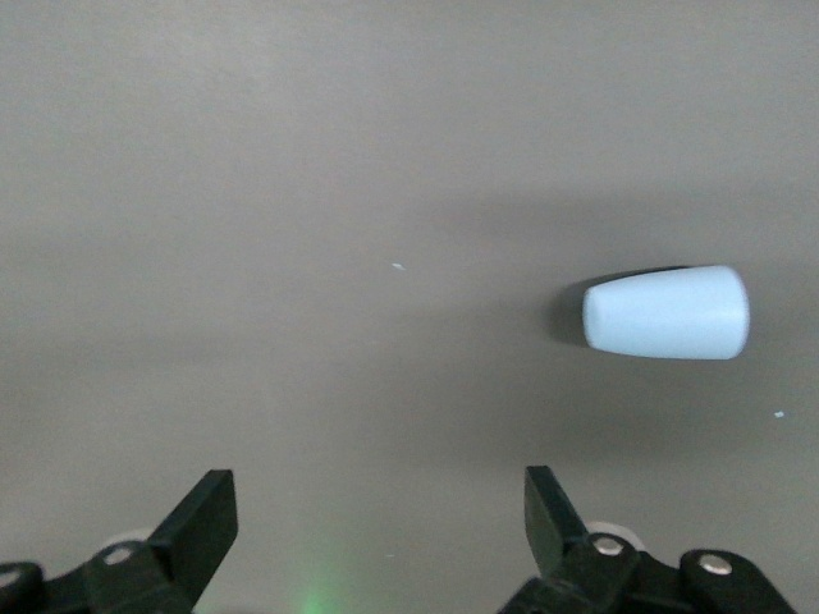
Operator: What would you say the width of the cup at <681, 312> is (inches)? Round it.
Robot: 3 in
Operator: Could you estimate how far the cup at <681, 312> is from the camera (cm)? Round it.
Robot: 38 cm
